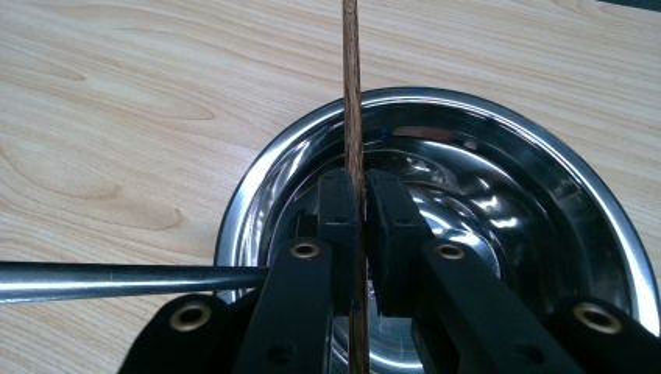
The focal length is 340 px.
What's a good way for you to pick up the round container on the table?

Grip it firmly by the rim and keep it level as you lift.

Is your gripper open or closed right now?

Nearly closed, gripping something thin

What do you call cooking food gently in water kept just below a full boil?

Simmering

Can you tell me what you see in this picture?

My black gripper is holding a thin brown stick above a shiny metal bowl on a light wood-grain table, with a metal rod coming in from the left.

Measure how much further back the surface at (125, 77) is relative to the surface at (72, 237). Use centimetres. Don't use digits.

Five centimetres

